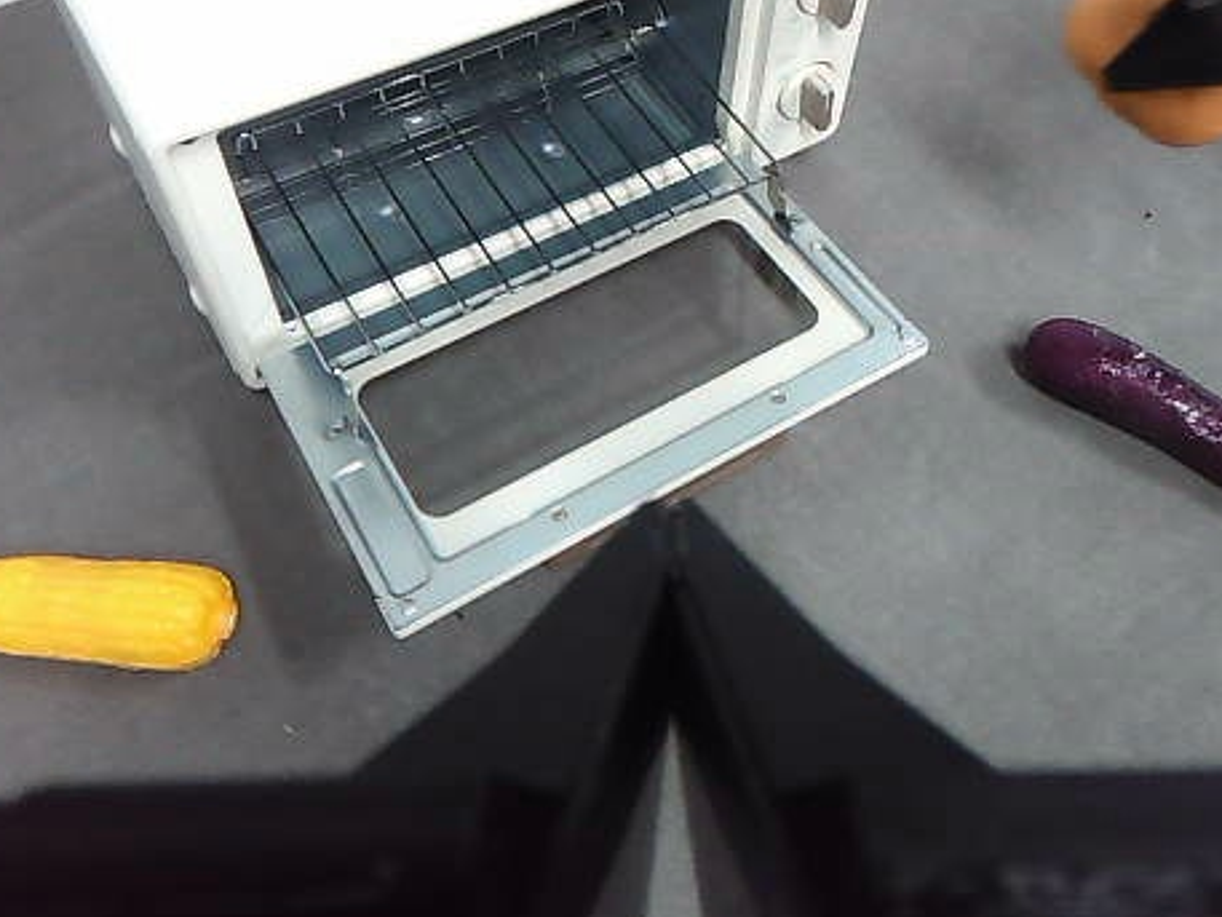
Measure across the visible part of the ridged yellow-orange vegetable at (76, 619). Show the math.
Physical size ≈ 4.2 cm
Edge pixels: (74, 660), (79, 558)
Apparent size = sqrt((79 - 74)^2 + (660 - 558)^2) = 102 px
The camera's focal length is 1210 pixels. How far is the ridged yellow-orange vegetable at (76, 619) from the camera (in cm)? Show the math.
Distance from the camera = focal length * physical size / apparent size = 1210 * 4.2 / 102 = 49.8 cm
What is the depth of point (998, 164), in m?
0.752
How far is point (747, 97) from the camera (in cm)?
64.8
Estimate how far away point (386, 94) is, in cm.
68.6
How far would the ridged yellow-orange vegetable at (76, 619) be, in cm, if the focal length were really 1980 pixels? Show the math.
Distance from the camera = focal length * physical size / apparent size = 1980 * 4.2 / 102 = 81.5 cm
